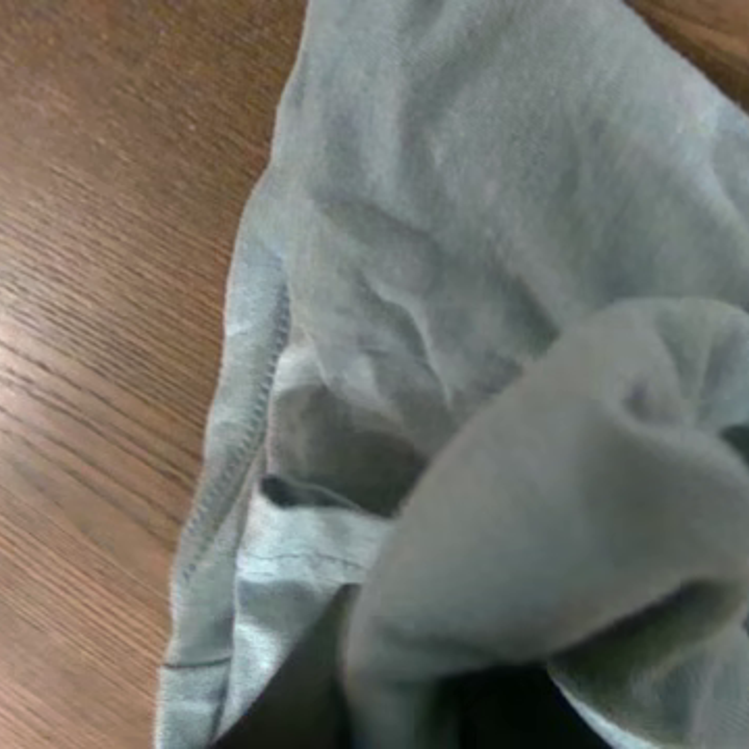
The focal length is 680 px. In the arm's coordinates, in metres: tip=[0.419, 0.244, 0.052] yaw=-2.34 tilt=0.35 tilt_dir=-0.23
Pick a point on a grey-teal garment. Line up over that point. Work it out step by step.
Grey-teal garment: pixel (614, 279)
Where the gripper would land: (406, 619)
Gap right in the picture ≈ 0.031 m
Gap up in the picture ≈ 0.047 m
Picture right, in the arm's axes = (cos(yaw), sin(yaw)) = (cos(-2.34), sin(-2.34)) = (-0.696, -0.718)
Picture up, in the arm's axes = (-sin(yaw), cos(yaw)) = (0.718, -0.696)
Move = gap right × picture right + gap up × picture up = 0.031 × (-0.696, -0.718) + 0.047 × (0.718, -0.696) = (0.012, -0.055) m
Goal = tip + move = (0.419, 0.244) + (0.012, -0.055) = (0.431, 0.189) m
Length of the move = √(0.012² + (-0.055)²) = 0.056 m
Lined up already (within 0.02 m)? 0.056 ≥ 0.02, so no
